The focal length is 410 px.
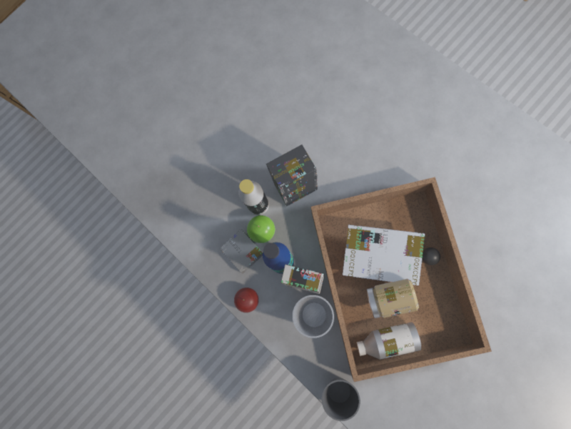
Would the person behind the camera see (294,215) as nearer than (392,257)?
No

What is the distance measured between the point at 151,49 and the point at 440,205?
91.1 centimetres

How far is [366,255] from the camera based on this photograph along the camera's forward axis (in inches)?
37.35

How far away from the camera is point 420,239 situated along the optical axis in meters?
0.927

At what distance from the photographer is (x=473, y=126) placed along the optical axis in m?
1.051

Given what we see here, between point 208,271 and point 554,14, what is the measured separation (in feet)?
7.417

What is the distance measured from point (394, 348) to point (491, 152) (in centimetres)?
55.0

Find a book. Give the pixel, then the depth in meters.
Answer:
(383,254), 0.942 meters

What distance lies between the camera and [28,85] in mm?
1198

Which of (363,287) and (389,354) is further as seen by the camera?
(363,287)

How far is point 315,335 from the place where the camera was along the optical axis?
34.49 inches

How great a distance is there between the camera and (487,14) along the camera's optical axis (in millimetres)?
2147

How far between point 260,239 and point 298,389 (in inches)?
44.35

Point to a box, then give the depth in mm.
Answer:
(293,174), 891 mm

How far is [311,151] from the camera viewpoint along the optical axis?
1.076 m

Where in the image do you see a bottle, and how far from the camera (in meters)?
(277,257), 0.816 meters

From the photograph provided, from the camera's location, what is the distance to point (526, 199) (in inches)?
39.37

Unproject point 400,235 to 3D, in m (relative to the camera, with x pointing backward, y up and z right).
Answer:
(-0.935, -0.048, 0.265)

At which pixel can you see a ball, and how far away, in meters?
(431, 256), 0.947 meters

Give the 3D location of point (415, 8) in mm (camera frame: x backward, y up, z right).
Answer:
(-2192, 1106, 702)
